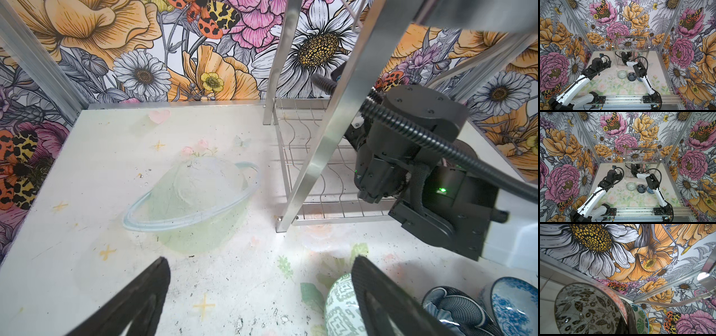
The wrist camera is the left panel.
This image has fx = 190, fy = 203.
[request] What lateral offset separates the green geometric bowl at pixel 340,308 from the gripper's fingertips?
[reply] Right: 4.9 inches.
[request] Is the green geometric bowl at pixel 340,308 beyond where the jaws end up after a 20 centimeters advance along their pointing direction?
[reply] Nope.
